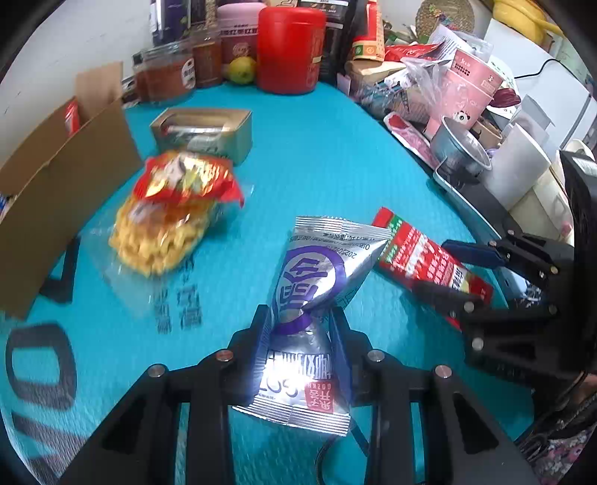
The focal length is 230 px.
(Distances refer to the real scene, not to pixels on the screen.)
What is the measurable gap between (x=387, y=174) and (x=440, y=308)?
0.150 meters

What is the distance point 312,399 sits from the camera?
0.096 m

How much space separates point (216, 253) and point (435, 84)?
0.333 meters

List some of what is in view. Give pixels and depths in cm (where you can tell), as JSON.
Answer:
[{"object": "silver packet", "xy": [317, 276], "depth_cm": 11.1}, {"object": "cardboard box", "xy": [71, 179]}]

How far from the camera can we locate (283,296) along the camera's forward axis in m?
0.113

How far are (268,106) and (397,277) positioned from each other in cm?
27.6

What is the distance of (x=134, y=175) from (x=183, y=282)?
14.6 centimetres

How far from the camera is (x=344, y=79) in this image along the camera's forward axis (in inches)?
12.04

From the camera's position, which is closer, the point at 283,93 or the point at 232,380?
the point at 232,380

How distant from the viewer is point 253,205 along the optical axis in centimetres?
18.3

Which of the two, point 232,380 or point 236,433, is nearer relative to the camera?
point 232,380

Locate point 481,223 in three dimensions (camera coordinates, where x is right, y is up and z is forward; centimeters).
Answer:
(19.0, 3.0, 17.9)

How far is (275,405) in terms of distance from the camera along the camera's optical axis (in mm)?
92

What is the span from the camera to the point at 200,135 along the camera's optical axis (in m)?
0.175

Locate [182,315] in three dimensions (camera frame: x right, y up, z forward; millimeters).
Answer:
(-76, -42, 134)

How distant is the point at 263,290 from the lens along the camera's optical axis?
0.150 meters

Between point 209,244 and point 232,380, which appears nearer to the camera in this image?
point 232,380

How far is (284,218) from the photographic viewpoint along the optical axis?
17.9 centimetres
